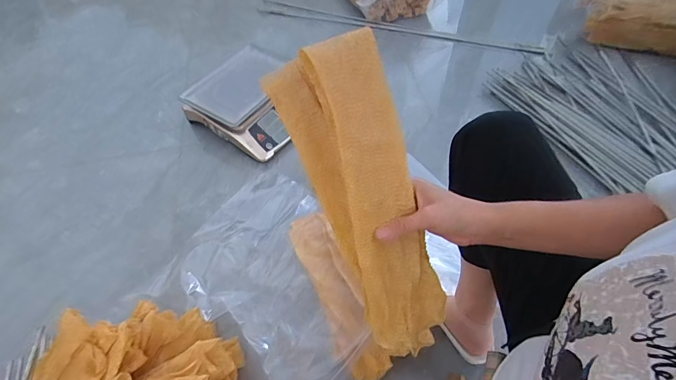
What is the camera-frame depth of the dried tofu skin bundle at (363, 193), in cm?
39.1
